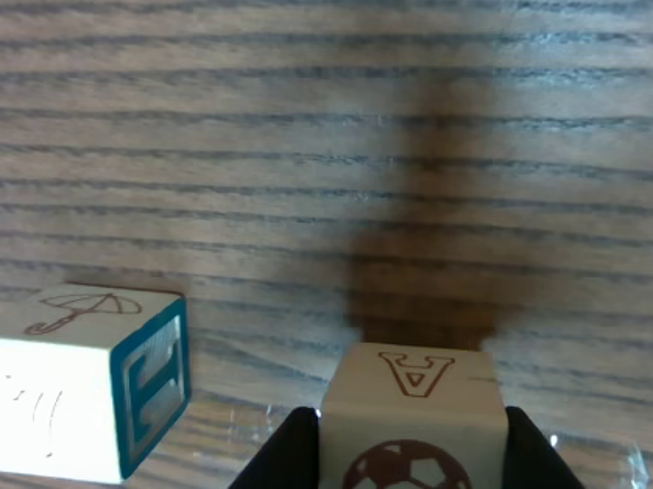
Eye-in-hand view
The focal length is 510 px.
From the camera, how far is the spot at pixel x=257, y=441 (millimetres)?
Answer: 129 mm
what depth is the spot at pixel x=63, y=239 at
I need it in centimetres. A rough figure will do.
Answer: 13 cm
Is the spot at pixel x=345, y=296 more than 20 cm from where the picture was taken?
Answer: No
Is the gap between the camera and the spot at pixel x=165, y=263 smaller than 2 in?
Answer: No
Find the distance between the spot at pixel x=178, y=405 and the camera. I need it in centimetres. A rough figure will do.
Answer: 12 cm
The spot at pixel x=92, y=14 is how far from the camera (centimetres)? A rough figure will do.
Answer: 11 cm
